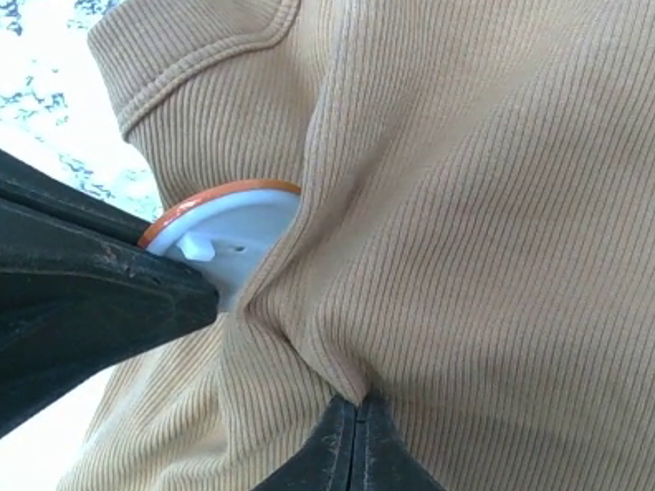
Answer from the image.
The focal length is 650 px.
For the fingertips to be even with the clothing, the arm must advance 2 centimetres.
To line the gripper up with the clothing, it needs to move 5 centimetres right.
